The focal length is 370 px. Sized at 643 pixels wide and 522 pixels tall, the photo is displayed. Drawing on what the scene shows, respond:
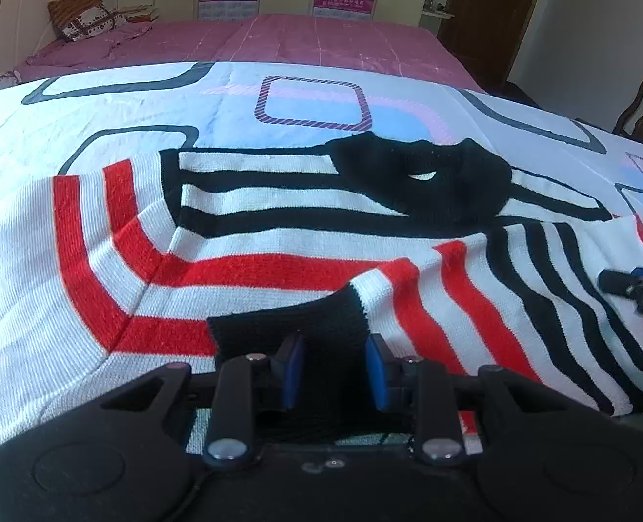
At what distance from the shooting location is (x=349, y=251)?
200 millimetres

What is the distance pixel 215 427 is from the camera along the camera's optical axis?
66 mm

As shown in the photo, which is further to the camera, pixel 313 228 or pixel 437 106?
pixel 437 106

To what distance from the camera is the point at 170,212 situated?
20.0cm

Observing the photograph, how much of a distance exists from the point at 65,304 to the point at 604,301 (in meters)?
0.330

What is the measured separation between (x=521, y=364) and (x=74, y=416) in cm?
18.6

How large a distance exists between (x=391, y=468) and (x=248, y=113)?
305mm

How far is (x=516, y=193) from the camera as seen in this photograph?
0.866 feet

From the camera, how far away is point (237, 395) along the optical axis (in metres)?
0.079

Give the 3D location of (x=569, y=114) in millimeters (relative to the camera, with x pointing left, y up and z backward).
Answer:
(-1937, 1160, -2195)

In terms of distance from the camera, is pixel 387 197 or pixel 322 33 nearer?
pixel 387 197

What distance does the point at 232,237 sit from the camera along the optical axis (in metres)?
0.196

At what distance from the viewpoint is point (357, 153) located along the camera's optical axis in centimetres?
26.2

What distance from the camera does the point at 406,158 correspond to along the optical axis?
26.8cm

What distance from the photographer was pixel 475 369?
0.153 metres

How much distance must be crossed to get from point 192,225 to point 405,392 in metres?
0.152

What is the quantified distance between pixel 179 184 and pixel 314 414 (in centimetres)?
16.2

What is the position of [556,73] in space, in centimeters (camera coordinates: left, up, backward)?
(-193.7, 156.8, -224.9)

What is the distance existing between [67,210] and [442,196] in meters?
0.248

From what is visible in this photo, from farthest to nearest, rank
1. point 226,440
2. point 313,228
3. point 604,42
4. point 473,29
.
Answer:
point 473,29 > point 604,42 > point 313,228 > point 226,440

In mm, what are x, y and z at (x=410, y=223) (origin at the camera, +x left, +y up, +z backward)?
(-56, 23, -222)

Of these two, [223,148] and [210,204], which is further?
[223,148]

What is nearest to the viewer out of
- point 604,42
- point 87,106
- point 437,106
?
point 87,106
